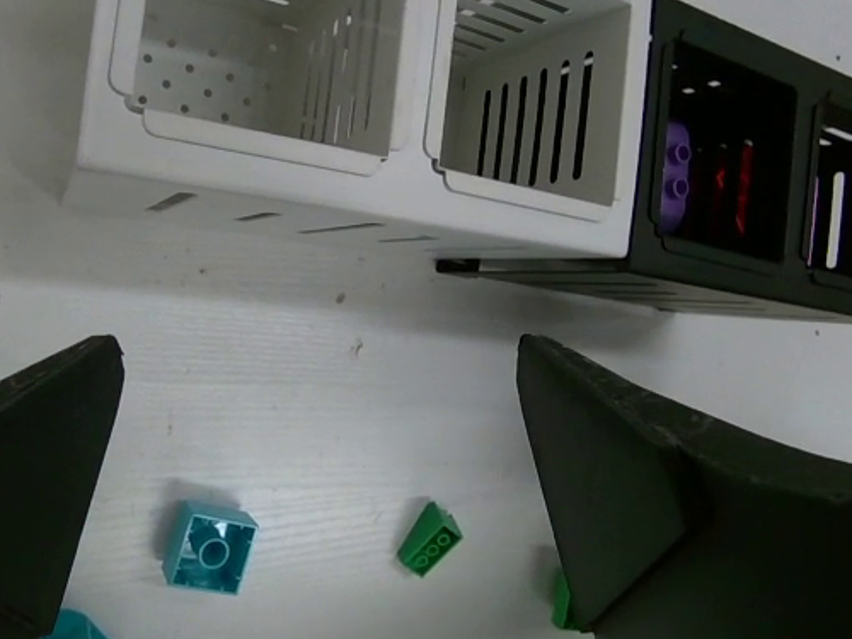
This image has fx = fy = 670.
1. Whether the purple lego at (679, 164) is to the gripper's right.
Yes
2. How far to the side of the end effector does the green two-stud lego at (431, 539) lie in centimetres? A rough figure will do. Answer in a sentence.
It's 5 cm to the right.
3. How far away is the white slatted container at (280, 67) from the hand's fingertips in centimetres? A rough figure will do. Tell me briefly.
Roughly 18 cm.
4. Tell me whether the jaws would still fall short of the purple lego at (679, 164) once pushed 8.7 cm along their axis.
Yes
